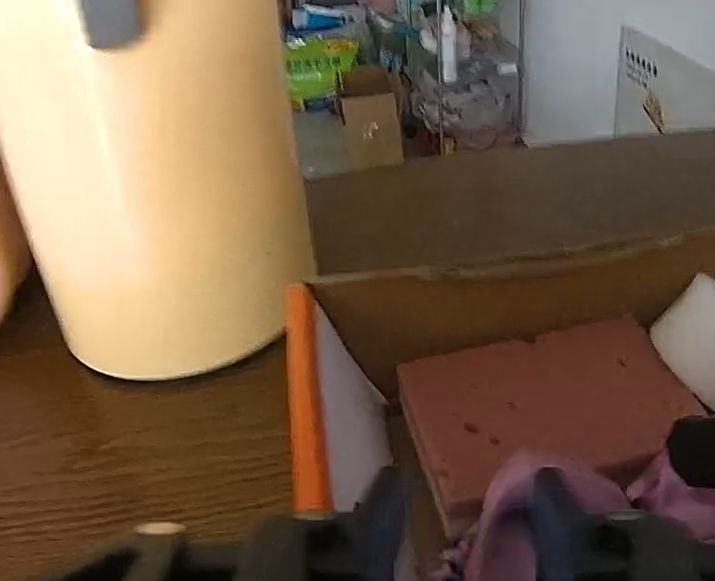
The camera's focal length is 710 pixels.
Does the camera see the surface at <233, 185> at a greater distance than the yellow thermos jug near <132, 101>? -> yes
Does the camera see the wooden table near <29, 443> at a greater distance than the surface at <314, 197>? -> no
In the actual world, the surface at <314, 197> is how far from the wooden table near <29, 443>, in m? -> 0.235 m
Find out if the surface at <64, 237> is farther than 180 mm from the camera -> yes
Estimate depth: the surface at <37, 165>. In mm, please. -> 273 mm
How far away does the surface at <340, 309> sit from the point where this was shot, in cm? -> 25.8 cm
